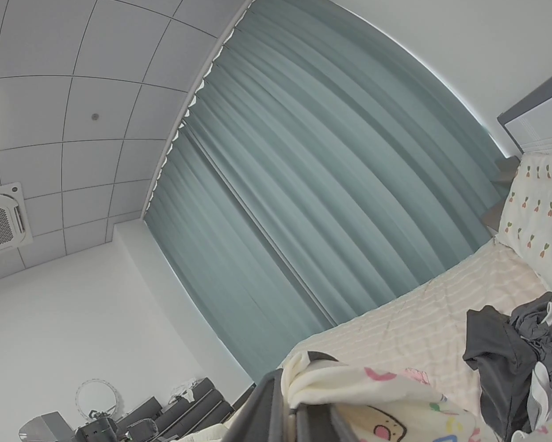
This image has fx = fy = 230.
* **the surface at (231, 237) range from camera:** 2.22m
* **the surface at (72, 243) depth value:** 2.44m
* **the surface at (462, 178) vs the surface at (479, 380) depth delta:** 0.82m
